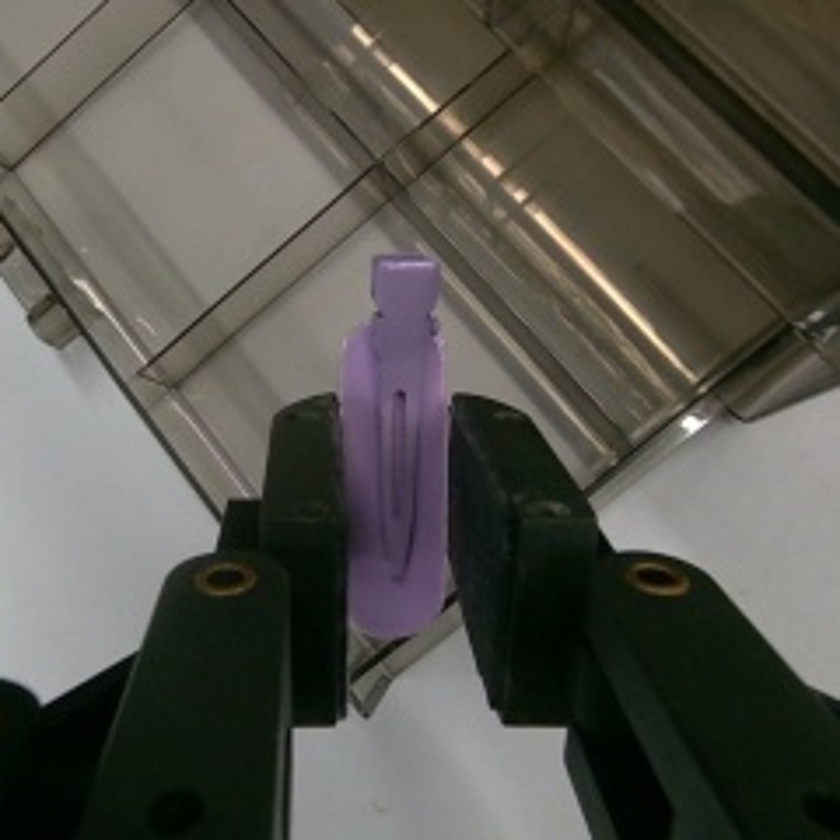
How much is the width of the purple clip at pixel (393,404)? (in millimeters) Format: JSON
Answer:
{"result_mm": 12}
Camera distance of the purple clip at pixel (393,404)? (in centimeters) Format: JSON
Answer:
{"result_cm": 8.7}
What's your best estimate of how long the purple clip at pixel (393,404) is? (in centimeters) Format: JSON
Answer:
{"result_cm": 4.4}
